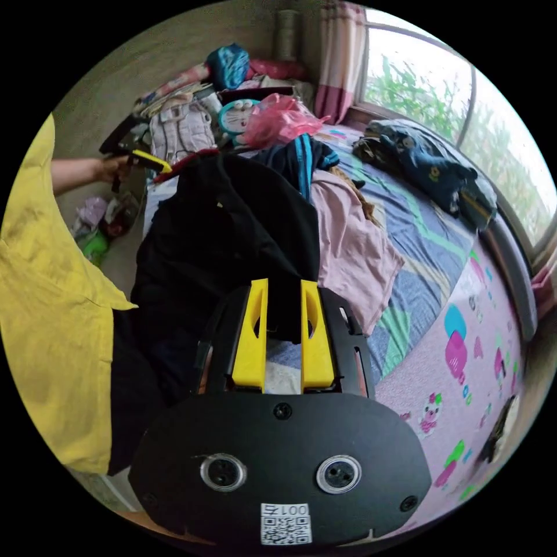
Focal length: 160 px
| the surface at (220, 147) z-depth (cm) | 62.6 |
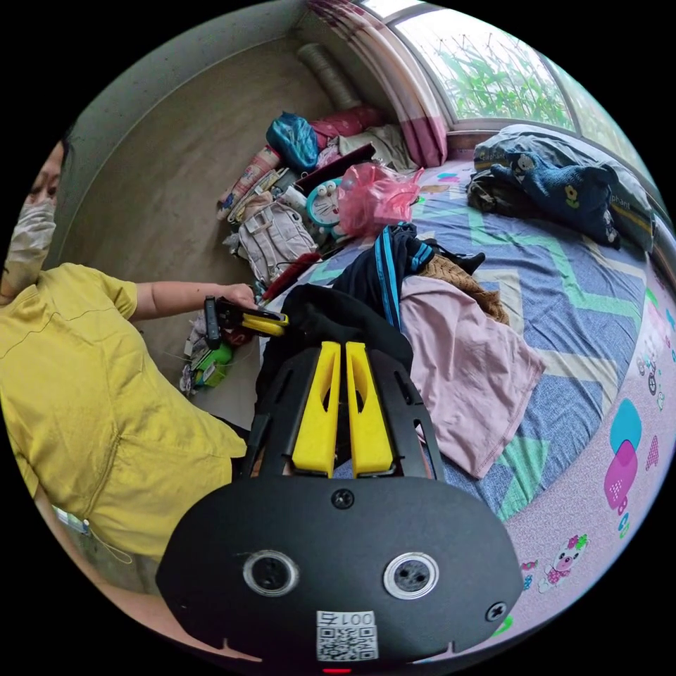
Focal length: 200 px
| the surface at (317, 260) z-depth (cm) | 76.2 |
